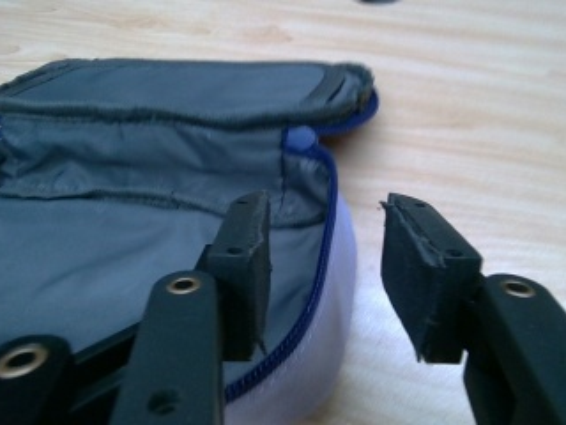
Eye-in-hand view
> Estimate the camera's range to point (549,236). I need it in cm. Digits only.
17
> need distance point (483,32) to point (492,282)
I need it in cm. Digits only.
26
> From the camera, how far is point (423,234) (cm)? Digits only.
8
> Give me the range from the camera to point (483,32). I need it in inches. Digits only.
10
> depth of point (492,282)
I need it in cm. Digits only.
7
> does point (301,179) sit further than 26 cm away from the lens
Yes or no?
no
